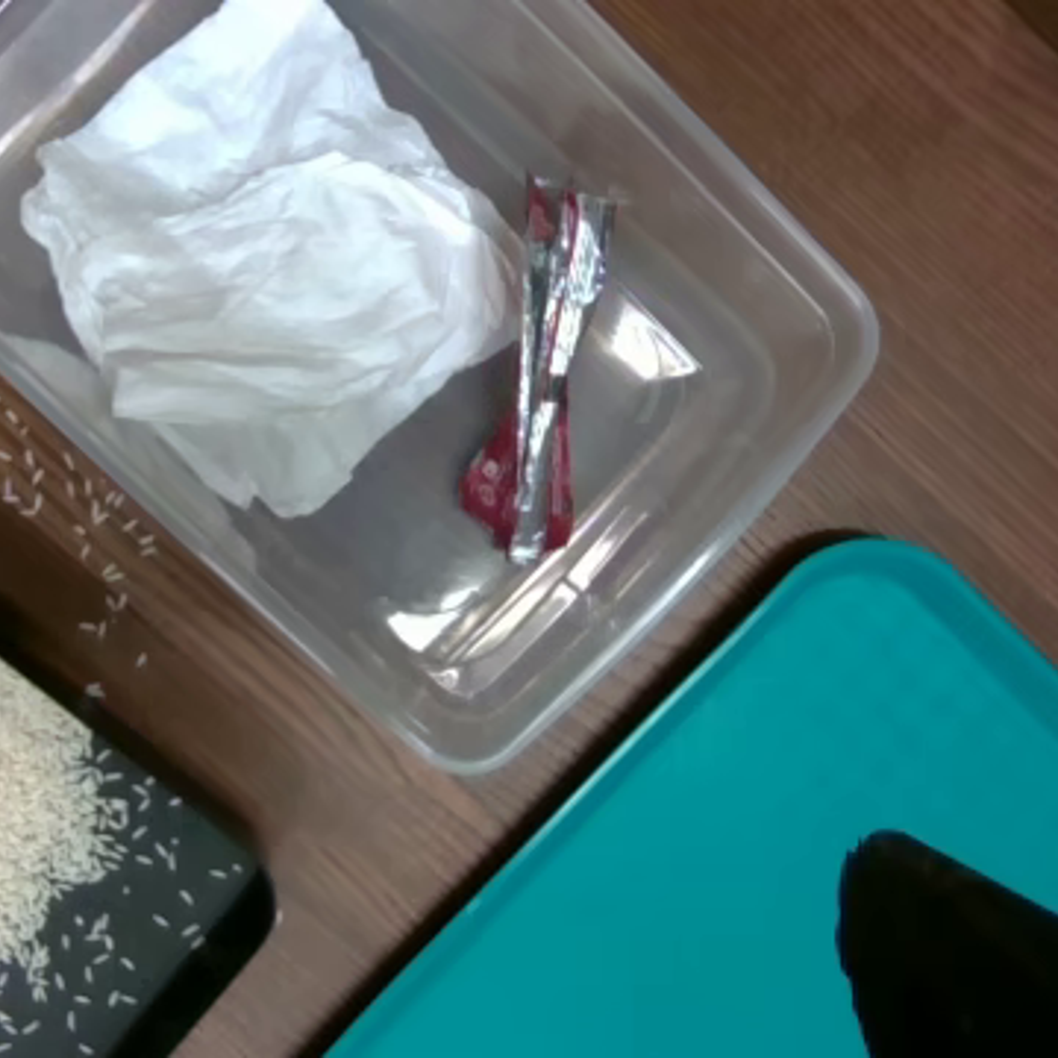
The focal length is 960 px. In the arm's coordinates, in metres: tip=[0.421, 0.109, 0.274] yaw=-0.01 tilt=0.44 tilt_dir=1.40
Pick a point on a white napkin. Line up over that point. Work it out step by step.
White napkin: pixel (286, 265)
Going straight down, the gripper lands at: (340, 602)
Gap right in the image: about -0.019 m
Gap up in the image: about 0.119 m
Image right, in the arm's axes = (cos(yaw), sin(yaw)) = (cos(-0.01), sin(-0.01)) = (1.000, -0.010)
Image up, in the arm's axes = (-sin(yaw), cos(yaw)) = (0.010, 1.000)
Move = gap right * image right + gap up * image up = -0.019 * (1.000, -0.010) + 0.119 * (0.010, 1.000) = (-0.018, 0.119) m
New position = tip + move = (0.421, 0.109) + (-0.018, 0.119) = (0.403, 0.228) m
Length of the move = sqrt((-0.018)^2 + 0.119^2) = 0.120 m
Lined up before moving (within 0.02 m)? 0.120 >= 0.02, so no
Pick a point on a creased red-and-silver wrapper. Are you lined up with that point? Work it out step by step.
Creased red-and-silver wrapper: pixel (515, 489)
Going straight down, the gripper lands at: (340, 602)
Gap right in the image: about 0.061 m
Gap up in the image: about 0.044 m
Image right, in the arm's axes = (cos(yaw), sin(yaw)) = (cos(-0.01), sin(-0.01)) = (1.000, -0.010)
Image up, in the arm's axes = (-sin(yaw), cos(yaw)) = (0.010, 1.000)
Move = gap right * image right + gap up * image up = 0.061 * (1.000, -0.010) + 0.044 * (0.010, 1.000) = (0.061, 0.043) m
New position = tip + move = (0.421, 0.109) + (0.061, 0.043) = (0.482, 0.152) m
Length of the move = sqrt(0.061^2 + 0.043^2) = 0.075 m
Lined up (within 0.02 m)? 0.075 >= 0.02, so no
